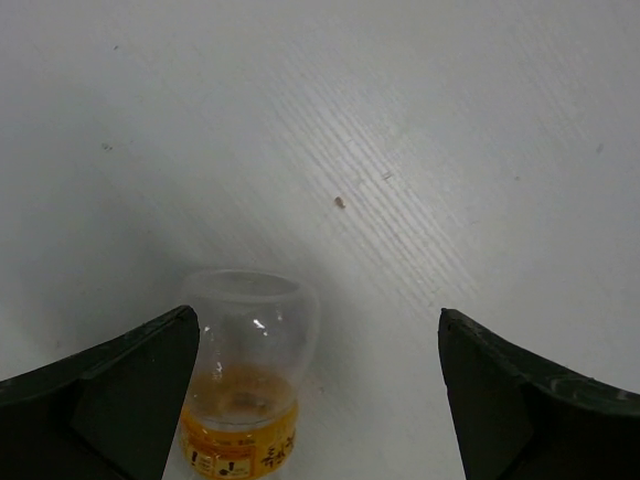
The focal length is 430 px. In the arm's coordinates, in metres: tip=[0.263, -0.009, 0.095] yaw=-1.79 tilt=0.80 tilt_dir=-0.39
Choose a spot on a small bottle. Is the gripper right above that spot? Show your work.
Small bottle: pixel (246, 376)
Going straight down, the gripper lands at: (295, 284)
Error right in the image ≈ -0.027 m
Error up in the image ≈ -0.042 m
Image right, in the arm's axes = (cos(yaw), sin(yaw)) = (cos(-1.79), sin(-1.79)) = (-0.217, -0.976)
Image up, in the arm's axes = (-sin(yaw), cos(yaw)) = (0.976, -0.217)
Move = error right × image right + error up × image up = -0.027 × (-0.217, -0.976) + (-0.042) × (0.976, -0.217) = (-0.035, 0.035) m
New position = tip + move = (0.263, -0.009) + (-0.035, 0.035) = (0.228, 0.026) m
Distance to move = √((-0.035)² + 0.035²) = 0.049 m
Lined up (within 0.02 m)? 0.049 ≥ 0.02, so no
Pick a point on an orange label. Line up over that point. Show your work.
Orange label: pixel (238, 443)
Going straight down, the gripper lands at: (295, 284)
Error right in the image ≈ -0.029 m
Error up in the image ≈ -0.061 m
Image right, in the arm's axes = (cos(yaw), sin(yaw)) = (cos(-1.79), sin(-1.79)) = (-0.217, -0.976)
Image up, in the arm's axes = (-sin(yaw), cos(yaw)) = (0.976, -0.217)
Move = error right × image right + error up × image up = -0.029 × (-0.217, -0.976) + (-0.061) × (0.976, -0.217) = (-0.053, 0.042) m
New position = tip + move = (0.263, -0.009) + (-0.053, 0.042) = (0.210, 0.033) m
Distance to move = √((-0.053)² + 0.042²) = 0.068 m
Lined up already (within 0.02 m)? 0.068 ≥ 0.02, so no
